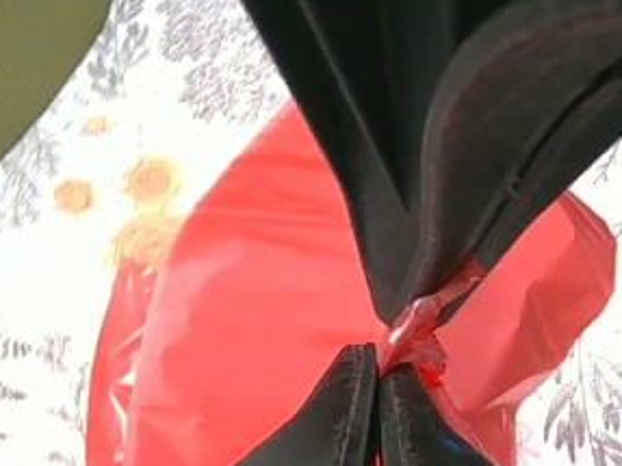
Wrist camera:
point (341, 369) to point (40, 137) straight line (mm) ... 359
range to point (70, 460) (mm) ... 349
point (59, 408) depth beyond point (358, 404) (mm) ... 251
